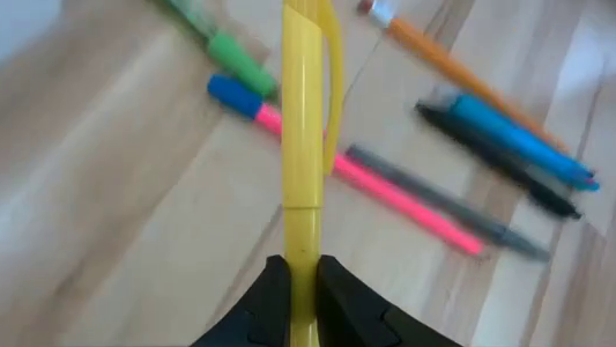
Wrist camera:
(1) What's the sideways direction that gets the gripper clear of the pink highlighter @ (225, 88)?
Solution: right
(2) so is the yellow pen @ (310, 21) within 0.03 m of the fingertips in a straight line or what? Reply YES or NO.
Solution: NO
(3) If the yellow pen @ (310, 21) stays put, does the pink highlighter @ (225, 88) need a nudge closer to the camera or farther from the camera to meet it?
Solution: closer
(4) In the photo, which way is away from the pink highlighter @ (225, 88) for the gripper, vertically speaking?
Solution: down
